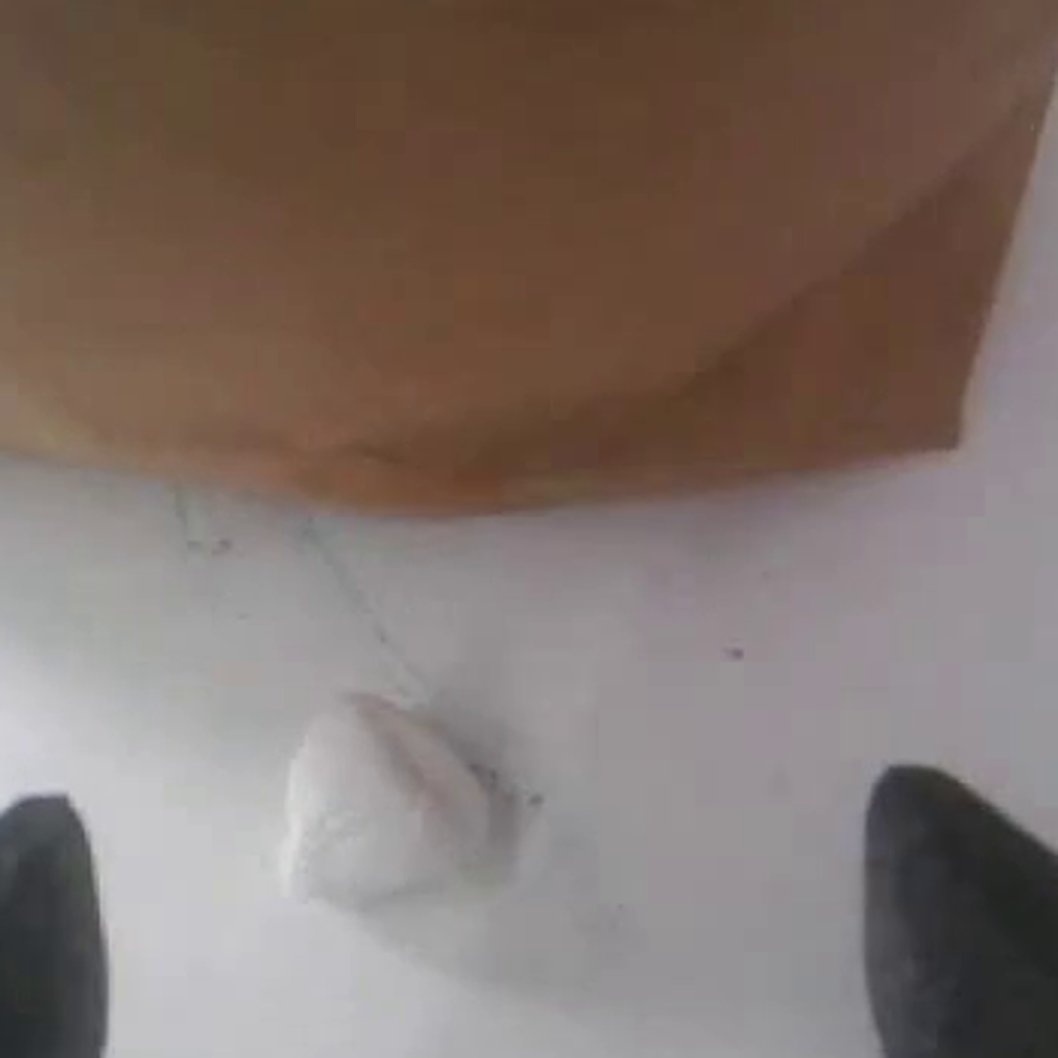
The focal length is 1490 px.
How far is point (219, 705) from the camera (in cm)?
18.4
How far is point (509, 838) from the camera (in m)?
0.174
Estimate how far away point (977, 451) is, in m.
0.193
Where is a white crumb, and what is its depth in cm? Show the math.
Position in the image: (385, 805)
Endpoints: (290, 795), (491, 812)
Apparent size = √((491 − 290)² + (812 − 795)²) = 202 px
Real size ≈ 2.4 cm
Depth = focal length × real size / apparent size = 1490 × 2.4 / 202 = 17.7 cm
